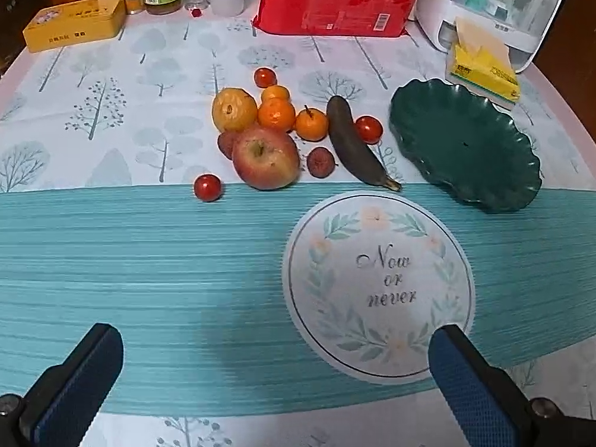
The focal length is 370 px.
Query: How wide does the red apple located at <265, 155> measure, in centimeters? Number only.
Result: 7
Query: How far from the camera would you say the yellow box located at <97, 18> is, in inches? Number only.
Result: 20
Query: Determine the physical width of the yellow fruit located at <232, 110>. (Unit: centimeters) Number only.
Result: 5
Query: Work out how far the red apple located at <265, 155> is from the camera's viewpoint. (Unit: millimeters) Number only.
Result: 343
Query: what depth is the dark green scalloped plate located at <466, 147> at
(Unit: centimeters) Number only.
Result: 45
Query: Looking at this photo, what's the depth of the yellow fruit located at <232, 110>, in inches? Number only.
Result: 15
